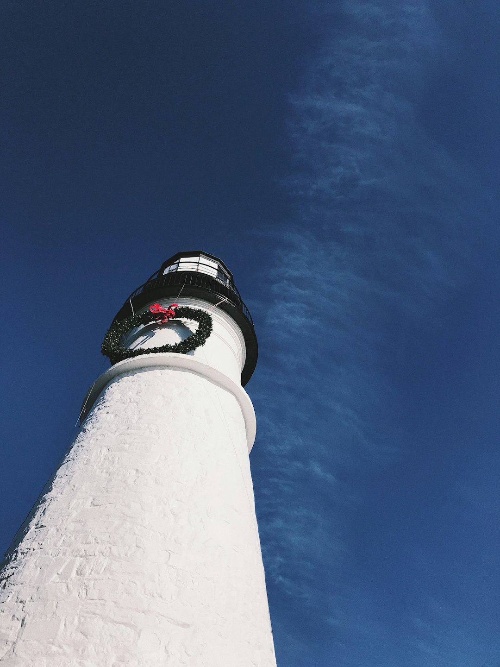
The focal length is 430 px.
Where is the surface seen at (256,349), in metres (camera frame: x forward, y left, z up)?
(14.26, -0.22, -0.55)

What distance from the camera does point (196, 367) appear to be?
9.44m

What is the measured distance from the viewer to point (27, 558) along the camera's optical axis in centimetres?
575

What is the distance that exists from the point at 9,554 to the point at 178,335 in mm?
5991

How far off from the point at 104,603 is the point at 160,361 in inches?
198

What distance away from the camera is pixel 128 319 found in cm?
1201

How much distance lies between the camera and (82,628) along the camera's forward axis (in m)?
4.79

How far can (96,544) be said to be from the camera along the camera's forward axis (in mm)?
5711

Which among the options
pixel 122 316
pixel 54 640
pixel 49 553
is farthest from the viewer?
pixel 122 316

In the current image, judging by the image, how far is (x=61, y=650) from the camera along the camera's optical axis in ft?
15.1

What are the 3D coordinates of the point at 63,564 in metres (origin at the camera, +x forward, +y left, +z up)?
(5.48, 2.40, -2.98)

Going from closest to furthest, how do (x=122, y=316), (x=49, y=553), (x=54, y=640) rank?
(x=54, y=640), (x=49, y=553), (x=122, y=316)

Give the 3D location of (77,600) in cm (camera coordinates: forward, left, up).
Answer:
(506, 205, -317)

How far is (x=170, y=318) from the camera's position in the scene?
11500 mm

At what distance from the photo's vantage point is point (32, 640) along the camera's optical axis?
4.70 m

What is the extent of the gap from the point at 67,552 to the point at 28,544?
0.81 m

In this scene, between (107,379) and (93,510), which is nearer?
(93,510)

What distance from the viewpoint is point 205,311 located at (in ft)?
38.8

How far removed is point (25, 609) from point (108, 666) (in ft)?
4.26

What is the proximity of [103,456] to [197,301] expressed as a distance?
663cm

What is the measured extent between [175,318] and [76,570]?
7.01 m

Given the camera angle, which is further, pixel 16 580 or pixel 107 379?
pixel 107 379

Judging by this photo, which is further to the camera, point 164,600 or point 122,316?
point 122,316
